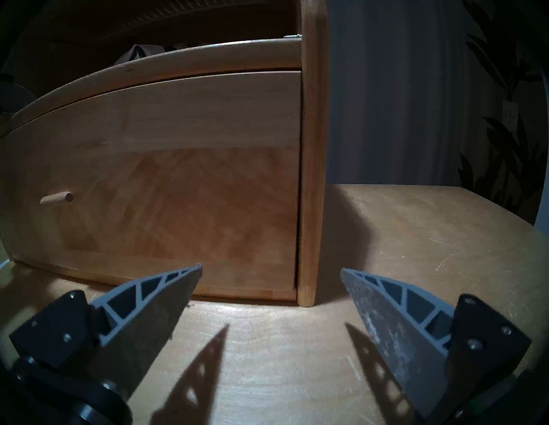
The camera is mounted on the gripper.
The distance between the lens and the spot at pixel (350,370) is 0.107 metres.
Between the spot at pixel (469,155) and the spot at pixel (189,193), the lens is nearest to the spot at pixel (189,193).
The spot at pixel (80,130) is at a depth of 0.114 metres.
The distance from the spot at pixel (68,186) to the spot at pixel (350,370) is 0.226 metres.
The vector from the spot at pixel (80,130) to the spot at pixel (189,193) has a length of 0.087 metres.
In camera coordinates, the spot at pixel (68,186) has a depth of 0.131 metres.
